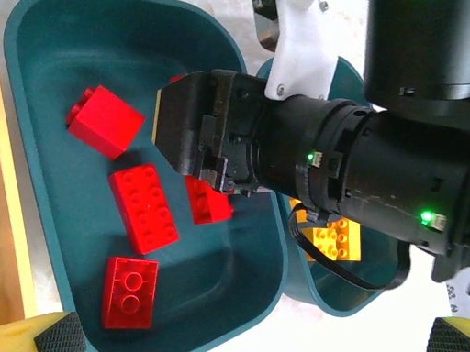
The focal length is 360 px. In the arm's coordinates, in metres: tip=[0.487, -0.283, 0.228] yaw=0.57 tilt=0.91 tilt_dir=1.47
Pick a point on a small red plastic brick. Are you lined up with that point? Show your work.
Small red plastic brick: at (137, 189)
Spot straight below the gripper: (71, 298)
Gap right in the picture ≈ 0.033 m
Gap up in the picture ≈ 0.080 m
Picture right, in the arm's axes = (cos(yaw), sin(yaw)) = (cos(0.57), sin(0.57)) = (0.842, 0.540)
Picture up, in the arm's axes = (-sin(yaw), cos(yaw)) = (-0.540, 0.842)
Move = gap right × picture right + gap up × picture up = 0.033 × (0.842, 0.540) + 0.080 × (-0.540, 0.842) = (-0.015, 0.085) m
New position = tip + move = (0.487, -0.283) + (-0.015, 0.085) = (0.472, -0.198) m
Length of the move = √((-0.015)² + 0.085²) = 0.086 m
Lined up (within 0.02 m)? 0.086 ≥ 0.02, so no
